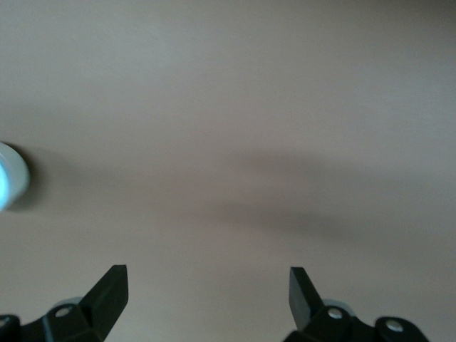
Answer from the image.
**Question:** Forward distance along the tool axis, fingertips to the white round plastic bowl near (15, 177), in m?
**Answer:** 0.265 meters.

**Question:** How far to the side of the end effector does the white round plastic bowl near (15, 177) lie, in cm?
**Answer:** Left 31.8 centimeters.

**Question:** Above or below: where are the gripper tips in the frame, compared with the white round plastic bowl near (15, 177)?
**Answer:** Below.

